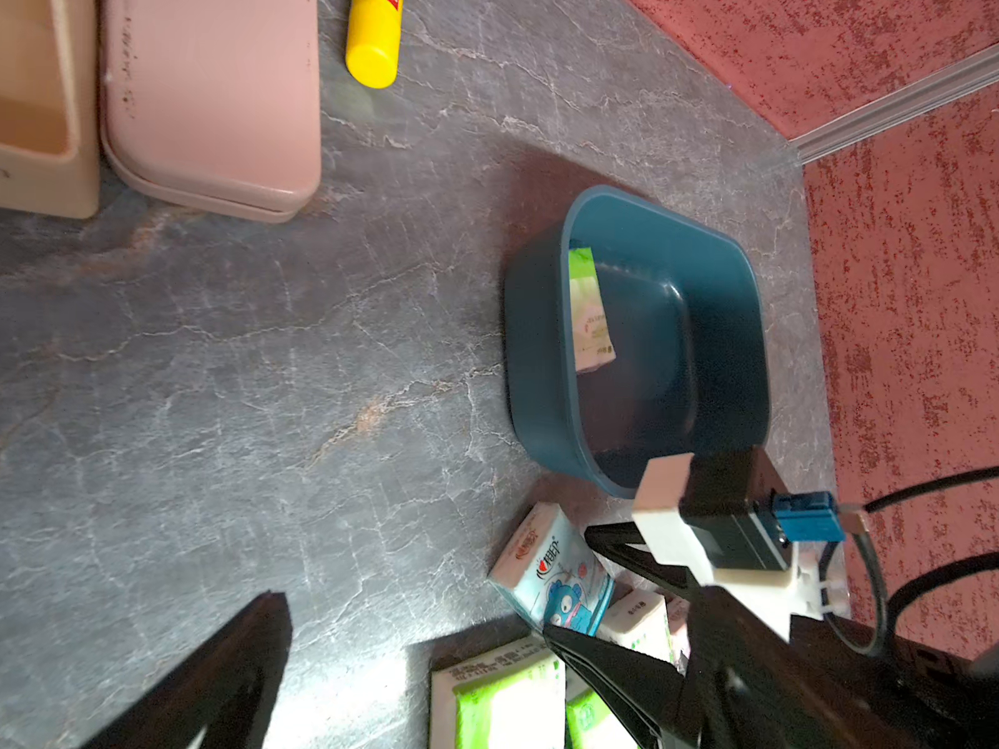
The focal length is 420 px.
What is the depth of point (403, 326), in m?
0.23
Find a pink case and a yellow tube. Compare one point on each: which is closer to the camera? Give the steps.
Pink case: pixel (210, 120), depth ≈ 15.5 cm
Yellow tube: pixel (372, 42), depth ≈ 20.5 cm
Comparison: 15.5 < 20.5
Closer to the camera: pink case
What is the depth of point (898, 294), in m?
0.62
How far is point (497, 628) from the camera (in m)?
0.24
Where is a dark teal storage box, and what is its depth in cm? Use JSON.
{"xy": [680, 396], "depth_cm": 38.2}
